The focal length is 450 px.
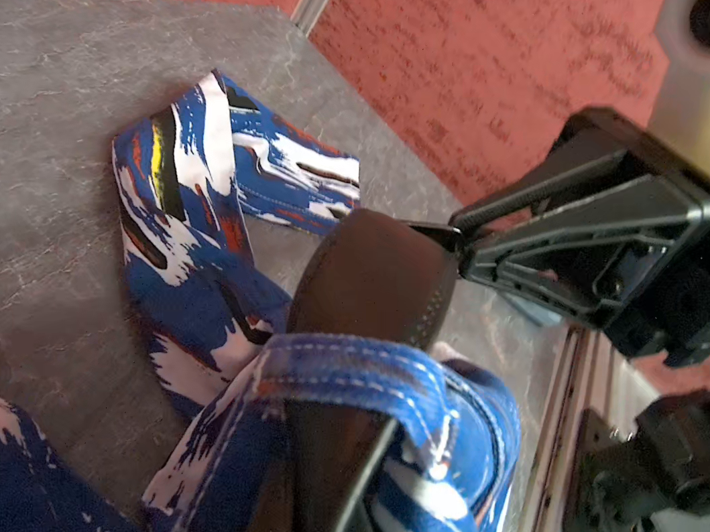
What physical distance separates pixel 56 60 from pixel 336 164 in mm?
328

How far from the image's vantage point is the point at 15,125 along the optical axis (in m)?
0.34

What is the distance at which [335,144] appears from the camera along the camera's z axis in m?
0.65

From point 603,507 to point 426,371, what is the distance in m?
0.52

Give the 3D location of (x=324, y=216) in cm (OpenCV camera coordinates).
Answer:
(-3.9, -5.5, 52.1)

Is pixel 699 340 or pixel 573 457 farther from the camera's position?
pixel 573 457

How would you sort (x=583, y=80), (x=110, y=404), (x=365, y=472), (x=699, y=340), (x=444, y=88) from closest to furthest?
(x=365, y=472)
(x=699, y=340)
(x=110, y=404)
(x=583, y=80)
(x=444, y=88)

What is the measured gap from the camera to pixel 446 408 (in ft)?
0.30

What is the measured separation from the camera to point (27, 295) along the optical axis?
11.21 inches

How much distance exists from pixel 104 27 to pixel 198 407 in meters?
0.43

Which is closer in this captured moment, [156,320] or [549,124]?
[156,320]

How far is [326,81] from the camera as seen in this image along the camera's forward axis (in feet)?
2.46

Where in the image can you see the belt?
[365,271]

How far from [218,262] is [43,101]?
0.734 ft

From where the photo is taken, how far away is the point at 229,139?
17.21 inches

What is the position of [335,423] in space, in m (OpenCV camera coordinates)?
(-0.004, 0.027, 0.087)

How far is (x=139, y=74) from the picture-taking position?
470mm

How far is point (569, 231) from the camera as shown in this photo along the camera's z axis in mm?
181
